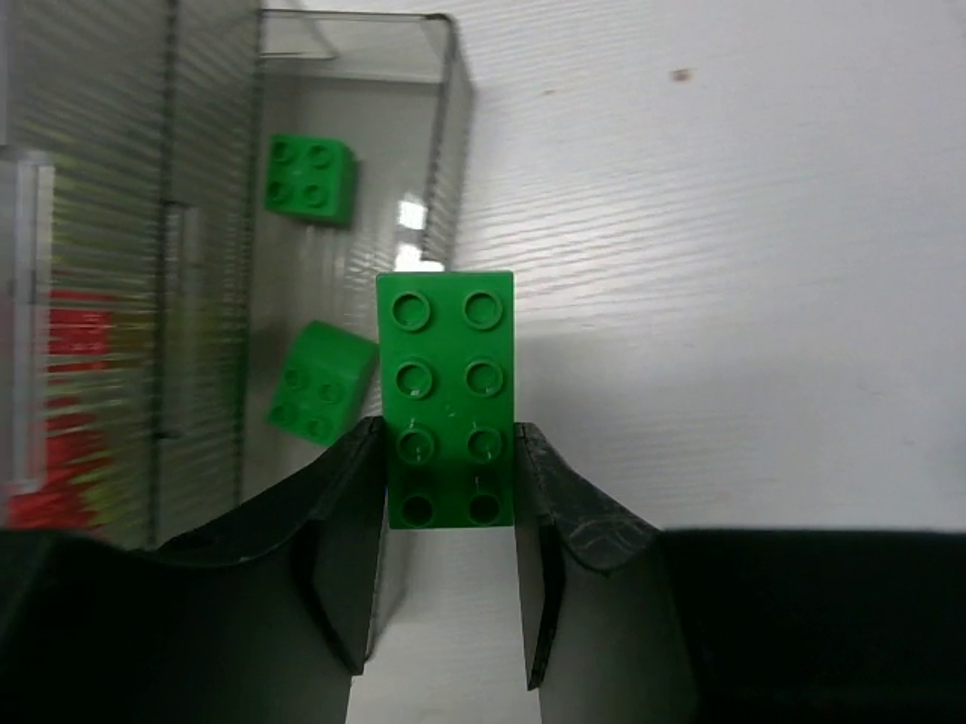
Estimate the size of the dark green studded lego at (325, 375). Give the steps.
Physical size ≈ 4.9 cm
Opposite edges: (305, 438), (341, 330)
Size in pixels = √((341 − 305)² + (438 − 330)²) = 114 px
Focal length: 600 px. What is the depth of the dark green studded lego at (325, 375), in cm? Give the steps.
Distance from the camera = focal length × physical size / size in pixels = 600 × 4.9 / 114 = 25.8 cm
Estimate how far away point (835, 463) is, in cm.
24.9
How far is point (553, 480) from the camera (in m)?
0.102
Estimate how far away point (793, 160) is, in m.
0.244
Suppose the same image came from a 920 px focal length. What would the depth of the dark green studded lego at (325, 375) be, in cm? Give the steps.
Distance from the camera = focal length × physical size / size in pixels = 920 × 4.9 / 114 = 39.5 cm
